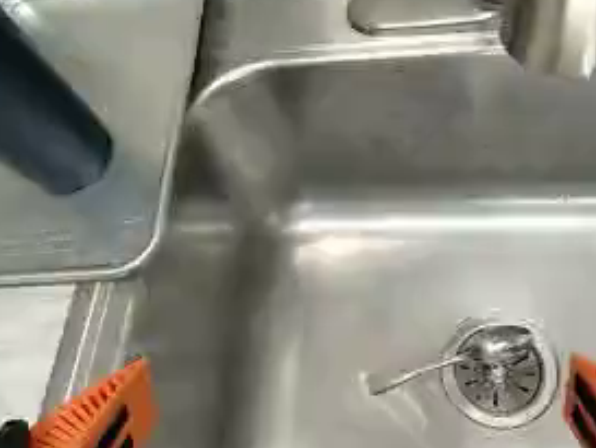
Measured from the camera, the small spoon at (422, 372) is 51.0 centimeters away.
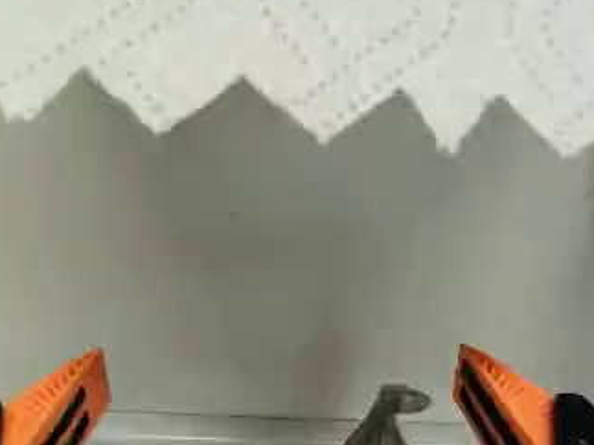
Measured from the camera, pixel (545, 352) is 37.1 centimeters away.
